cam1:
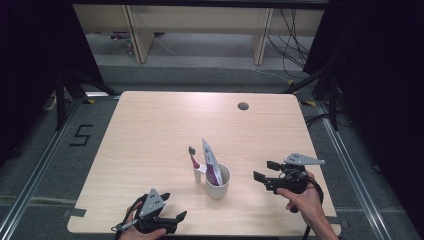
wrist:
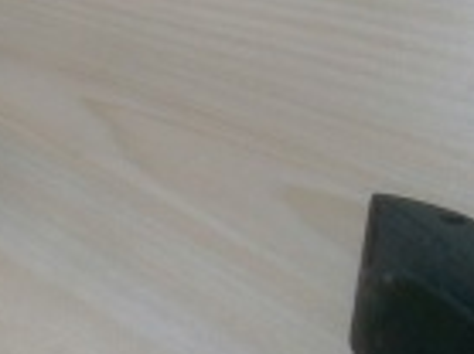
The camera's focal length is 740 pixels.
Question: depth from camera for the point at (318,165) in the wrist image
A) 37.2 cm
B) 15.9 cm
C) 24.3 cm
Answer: C

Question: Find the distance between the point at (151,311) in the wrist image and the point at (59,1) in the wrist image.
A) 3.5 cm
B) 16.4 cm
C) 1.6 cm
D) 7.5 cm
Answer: B

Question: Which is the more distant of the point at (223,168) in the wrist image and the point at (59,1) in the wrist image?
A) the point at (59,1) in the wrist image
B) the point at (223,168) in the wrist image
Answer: A

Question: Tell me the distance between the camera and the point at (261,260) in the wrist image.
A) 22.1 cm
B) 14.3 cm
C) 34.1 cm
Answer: A

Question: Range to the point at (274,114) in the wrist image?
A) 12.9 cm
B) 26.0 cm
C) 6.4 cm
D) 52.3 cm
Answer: B

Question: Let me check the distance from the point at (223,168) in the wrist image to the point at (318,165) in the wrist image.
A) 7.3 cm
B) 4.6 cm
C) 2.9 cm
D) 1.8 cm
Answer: C

